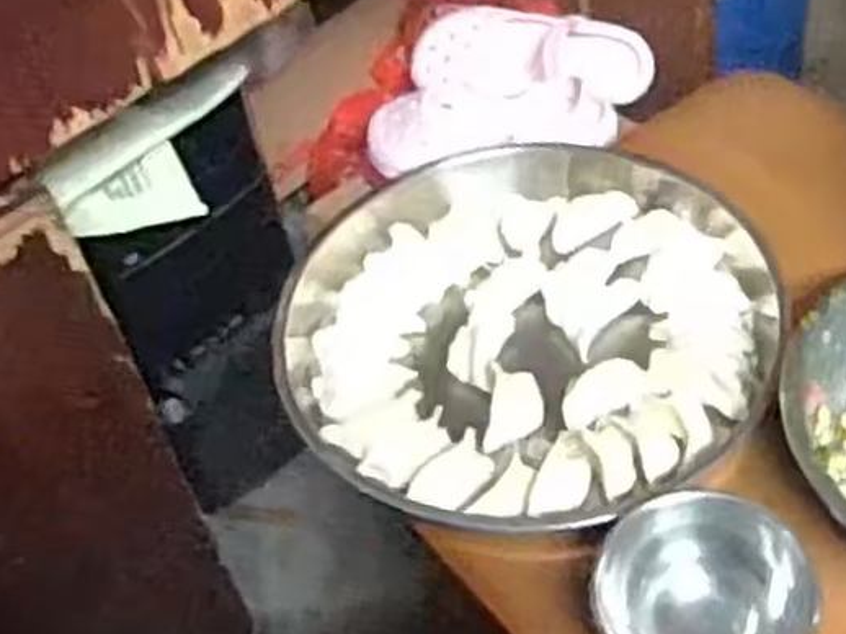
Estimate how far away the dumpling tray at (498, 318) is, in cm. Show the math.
Edge pixels: (273, 340), (784, 340)
Real size ≈ 33.2 cm
Size in the image = 784 − 273 = 511 px
Focal length ≈ 1160 px
Depth = focal length × real size ÷ size in the image = 1160 × 33.2 ÷ 511 = 75.4 cm
